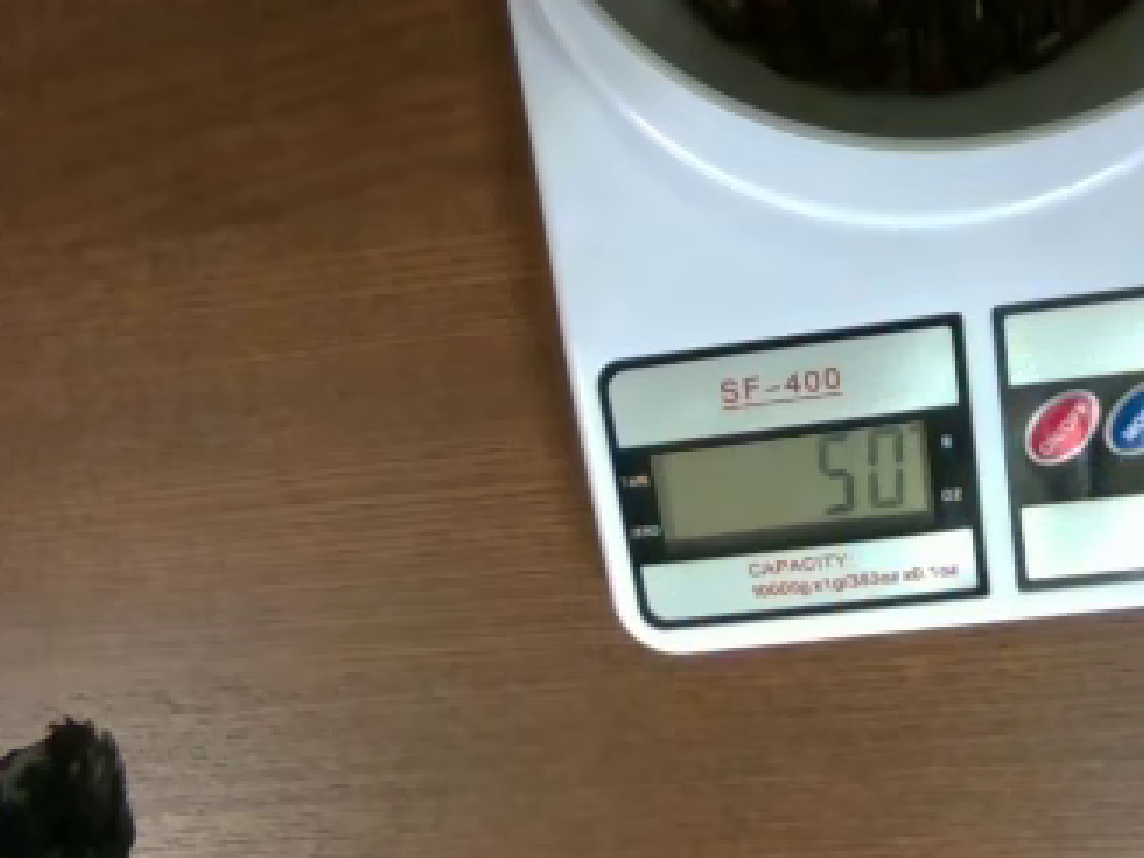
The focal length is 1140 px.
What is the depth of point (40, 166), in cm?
25.0
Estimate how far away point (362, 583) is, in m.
0.254
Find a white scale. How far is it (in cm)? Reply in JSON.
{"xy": [998, 386], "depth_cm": 20.9}
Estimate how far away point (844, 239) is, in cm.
20.5
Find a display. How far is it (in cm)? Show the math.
Position in the image: (827, 478)
Opposite edges: (659, 501), (930, 471)
Apparent size = √((930 − 659)² + (501 − 471)²) = 273 px
Physical size ≈ 5.2 cm
Depth = focal length × physical size / apparent size = 1140 × 5.2 / 273 = 21.7 cm
